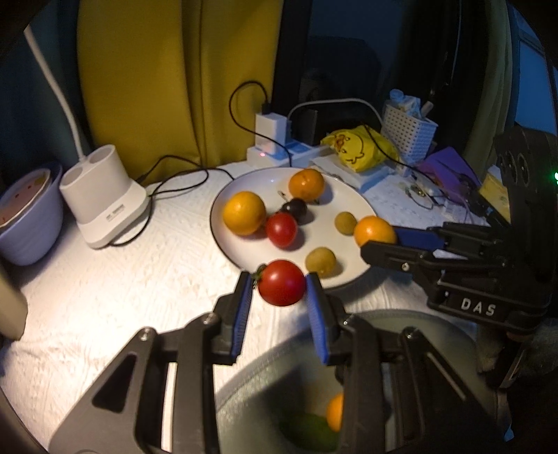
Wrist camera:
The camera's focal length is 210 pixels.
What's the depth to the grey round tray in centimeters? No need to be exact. 12 centimeters.
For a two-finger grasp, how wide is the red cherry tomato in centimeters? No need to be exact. 3 centimeters.
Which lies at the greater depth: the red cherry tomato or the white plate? The white plate.
